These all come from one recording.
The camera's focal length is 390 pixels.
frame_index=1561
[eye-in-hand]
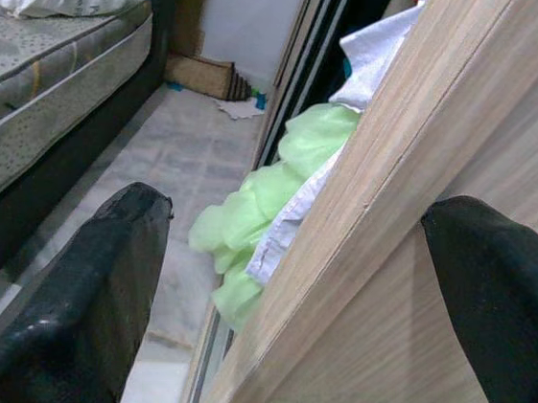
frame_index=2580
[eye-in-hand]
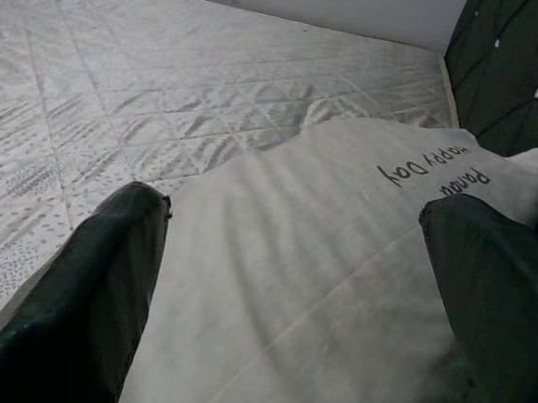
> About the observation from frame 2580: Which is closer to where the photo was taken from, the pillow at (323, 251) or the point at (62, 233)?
It's the pillow at (323, 251).
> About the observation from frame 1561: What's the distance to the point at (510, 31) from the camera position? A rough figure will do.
The point at (510, 31) sits about 3 in away.
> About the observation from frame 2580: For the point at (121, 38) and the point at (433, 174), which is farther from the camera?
The point at (121, 38) is more distant.
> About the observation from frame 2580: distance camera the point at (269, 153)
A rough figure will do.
About 17 in from the camera.
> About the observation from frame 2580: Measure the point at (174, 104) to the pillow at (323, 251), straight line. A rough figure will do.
approx 22 in
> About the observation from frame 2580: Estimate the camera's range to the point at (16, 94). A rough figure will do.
Approximately 28 in.
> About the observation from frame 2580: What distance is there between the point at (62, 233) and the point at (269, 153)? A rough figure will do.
Around 11 in, point to point.
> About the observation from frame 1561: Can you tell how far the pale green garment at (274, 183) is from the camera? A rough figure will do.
Roughly 25 in from the viewpoint.
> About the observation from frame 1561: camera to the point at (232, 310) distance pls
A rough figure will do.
The depth is 25 in.
